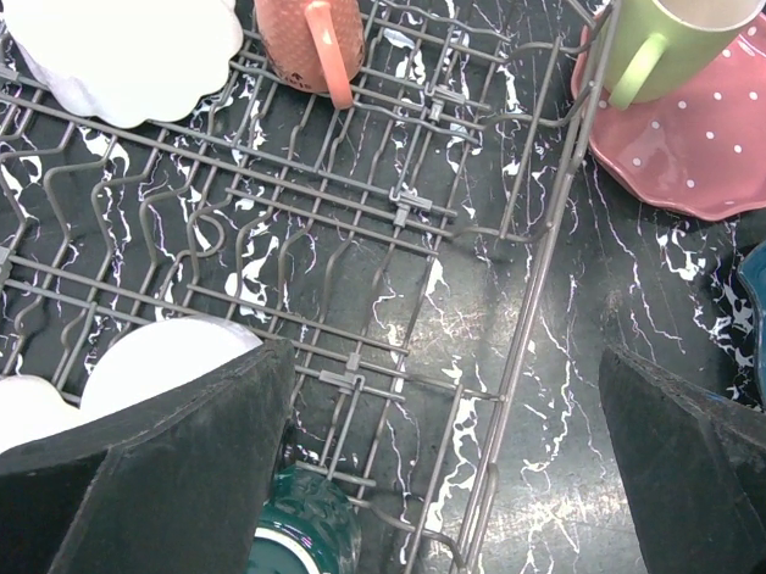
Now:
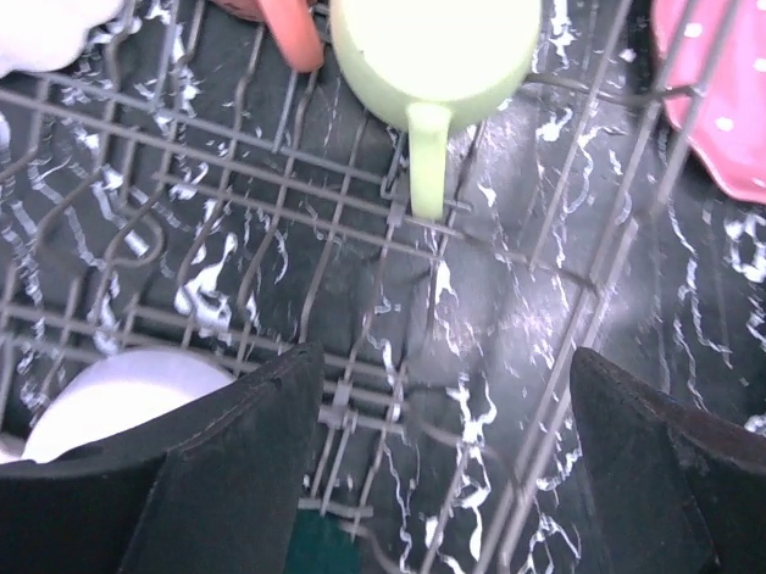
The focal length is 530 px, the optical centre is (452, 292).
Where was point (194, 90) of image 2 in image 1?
[262, 139]
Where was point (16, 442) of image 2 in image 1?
[73, 398]
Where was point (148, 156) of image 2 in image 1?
[223, 180]
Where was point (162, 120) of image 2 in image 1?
[237, 153]
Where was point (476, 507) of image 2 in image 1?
[471, 487]
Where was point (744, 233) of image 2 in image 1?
[670, 242]
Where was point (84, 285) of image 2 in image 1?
[157, 272]
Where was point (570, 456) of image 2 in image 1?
[555, 436]
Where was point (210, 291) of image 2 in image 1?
[254, 278]
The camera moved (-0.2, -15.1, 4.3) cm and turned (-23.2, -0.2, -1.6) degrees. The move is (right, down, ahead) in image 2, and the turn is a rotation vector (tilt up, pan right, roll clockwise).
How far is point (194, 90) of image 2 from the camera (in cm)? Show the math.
In image 1: (262, 139)
Lens distortion: small
With the camera's turn undone = (262, 139) rotated by (23.2, 0.2, 1.6) degrees = (227, -149)
Parallax in y = -149 - 90 = -239 px
Pixels from centre = -149 - 292 = -441 px
Depth = (focal length × move down - pixels from centre × move ahead) / parallax = (530 × (-15.1) - (-441) × 4.3) / (-239) = (-8003 - (-1896.3)) / (-239) = -6106.7 / (-239) = 25.6 cm
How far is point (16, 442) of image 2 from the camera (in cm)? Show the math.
In image 1: (73, 398)
Lens distortion: too large to triangulate
Depth ≈ 27.6 cm
